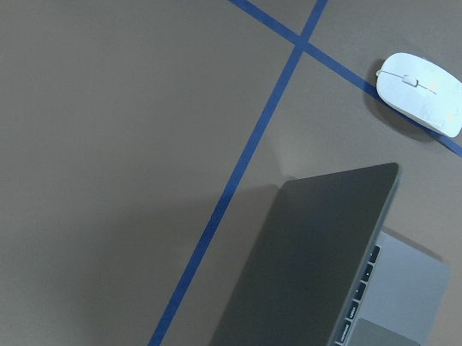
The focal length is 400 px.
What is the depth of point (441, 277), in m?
0.407
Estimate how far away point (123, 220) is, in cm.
32.5
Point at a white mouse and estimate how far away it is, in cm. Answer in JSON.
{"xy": [423, 92], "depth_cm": 38.2}
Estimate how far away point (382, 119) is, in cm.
39.8
